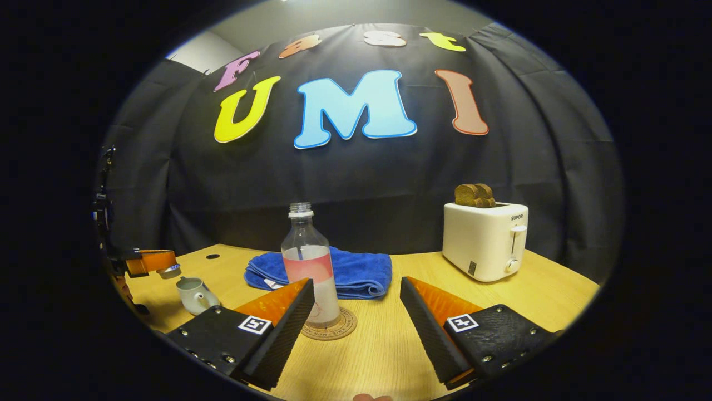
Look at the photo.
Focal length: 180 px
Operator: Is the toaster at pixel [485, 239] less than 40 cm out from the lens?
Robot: Yes.
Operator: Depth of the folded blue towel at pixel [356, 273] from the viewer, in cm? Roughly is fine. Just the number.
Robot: 34
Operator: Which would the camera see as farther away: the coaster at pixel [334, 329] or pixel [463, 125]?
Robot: pixel [463, 125]
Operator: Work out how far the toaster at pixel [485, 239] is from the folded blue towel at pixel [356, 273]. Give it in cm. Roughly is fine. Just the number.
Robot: 26
